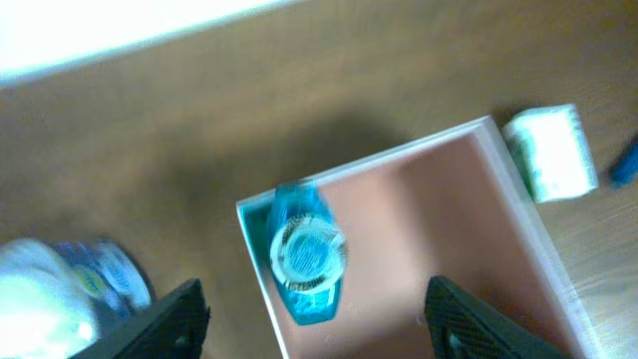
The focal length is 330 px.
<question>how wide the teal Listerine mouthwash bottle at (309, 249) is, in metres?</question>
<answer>About 0.03 metres.</answer>
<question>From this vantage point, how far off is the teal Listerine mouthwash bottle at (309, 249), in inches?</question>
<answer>About 5 inches.</answer>
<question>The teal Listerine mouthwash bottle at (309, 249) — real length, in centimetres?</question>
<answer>About 7 centimetres.</answer>
